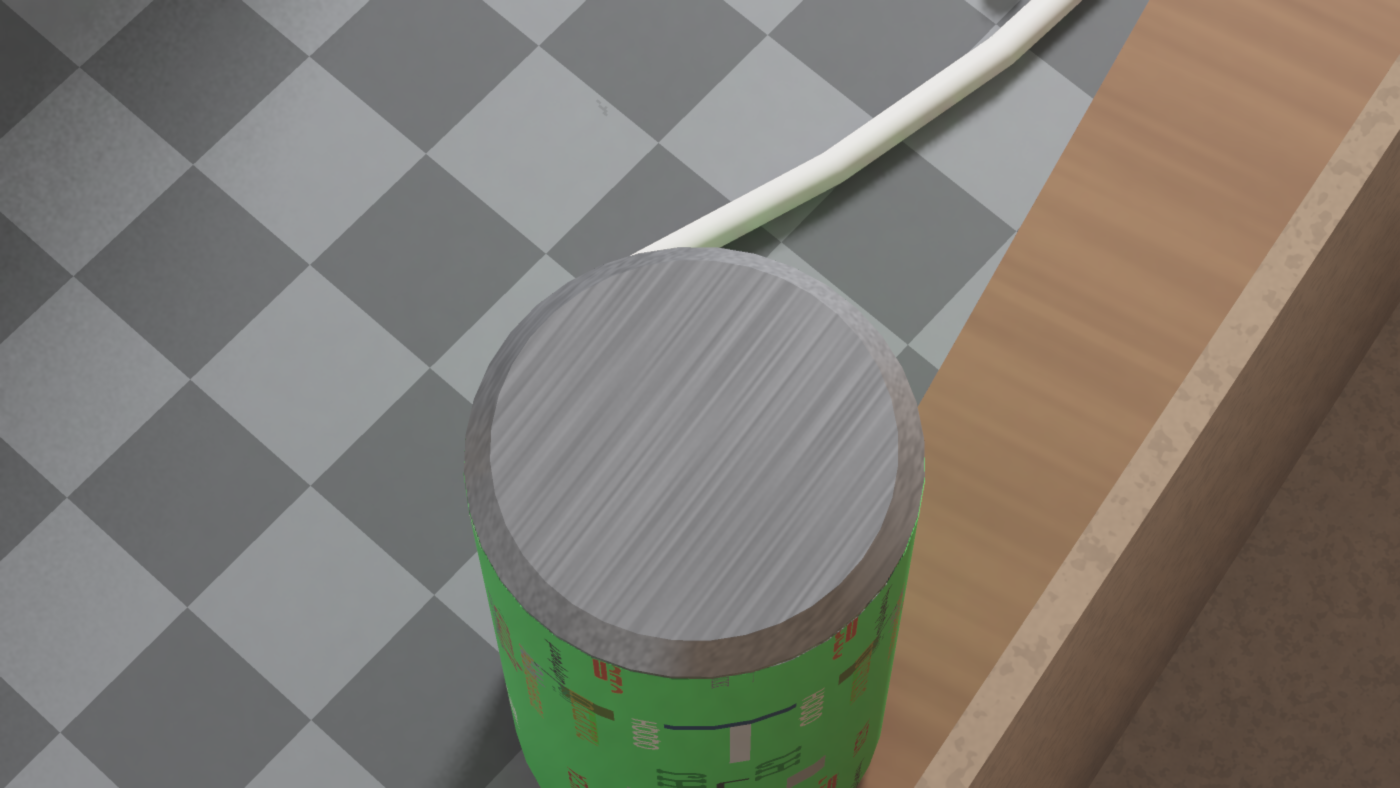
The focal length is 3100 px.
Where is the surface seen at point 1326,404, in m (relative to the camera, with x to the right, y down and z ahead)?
(0.110, 0.002, 0.545)

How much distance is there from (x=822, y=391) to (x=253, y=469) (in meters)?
0.16

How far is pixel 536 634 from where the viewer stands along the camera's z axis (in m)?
0.44

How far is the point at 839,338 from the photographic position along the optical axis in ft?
1.46

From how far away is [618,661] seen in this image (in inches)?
16.99

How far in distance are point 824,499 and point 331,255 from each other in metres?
0.18

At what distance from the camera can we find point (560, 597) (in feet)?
1.42

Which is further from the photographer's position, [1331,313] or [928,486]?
[928,486]

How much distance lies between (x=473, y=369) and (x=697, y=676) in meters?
0.16

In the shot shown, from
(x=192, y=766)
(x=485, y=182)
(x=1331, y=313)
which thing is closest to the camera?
(x=1331, y=313)

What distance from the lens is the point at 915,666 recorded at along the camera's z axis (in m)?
0.56

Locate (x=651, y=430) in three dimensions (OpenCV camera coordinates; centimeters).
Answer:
(-0.7, 0.5, 44.1)

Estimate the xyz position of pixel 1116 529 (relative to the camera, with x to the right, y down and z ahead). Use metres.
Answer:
(0.044, 0.014, 0.331)

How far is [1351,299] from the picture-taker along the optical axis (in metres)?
0.44

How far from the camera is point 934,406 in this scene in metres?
0.57

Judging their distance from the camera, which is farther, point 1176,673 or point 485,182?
point 485,182

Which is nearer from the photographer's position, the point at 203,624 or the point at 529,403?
the point at 529,403

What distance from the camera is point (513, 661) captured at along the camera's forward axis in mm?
476

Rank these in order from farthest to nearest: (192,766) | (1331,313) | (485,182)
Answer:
(485,182)
(192,766)
(1331,313)

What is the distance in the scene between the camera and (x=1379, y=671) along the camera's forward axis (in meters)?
0.55

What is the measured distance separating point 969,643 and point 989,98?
4.34 inches

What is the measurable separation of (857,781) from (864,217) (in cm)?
11.3

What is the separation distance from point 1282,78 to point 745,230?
4.31 inches
